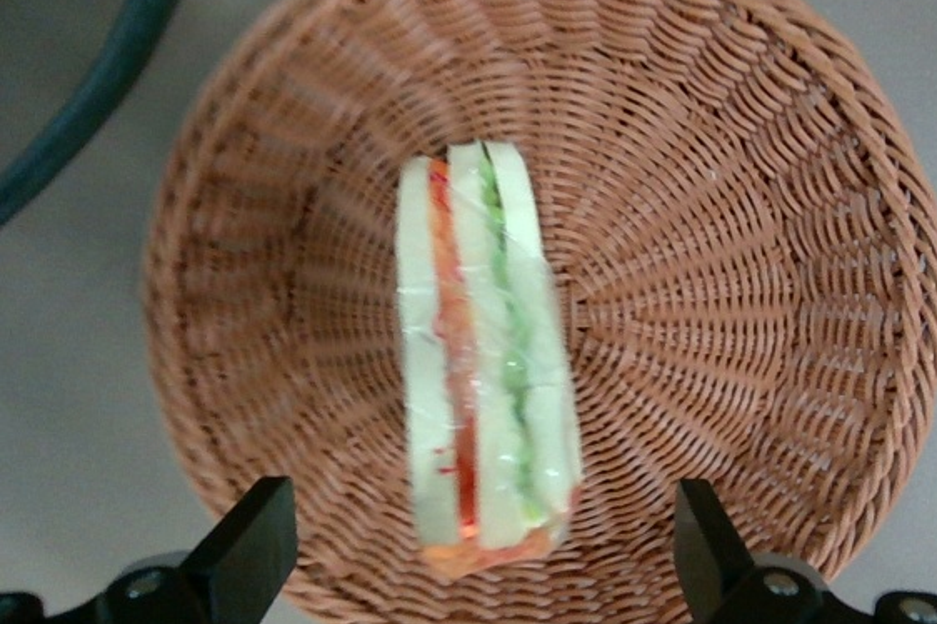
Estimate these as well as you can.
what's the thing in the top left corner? a dark teal curved tube or cable
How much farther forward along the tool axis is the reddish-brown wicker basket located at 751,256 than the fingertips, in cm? 11.1
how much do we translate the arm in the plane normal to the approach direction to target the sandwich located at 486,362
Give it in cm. left 0.3, up 2.3
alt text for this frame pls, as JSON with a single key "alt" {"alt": "Wrapped sandwich in a round brown wicker basket, seen from above between two black gripper fingers"}
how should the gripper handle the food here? gently, low force, so it doesn't get squashed
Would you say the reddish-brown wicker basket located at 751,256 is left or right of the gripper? right
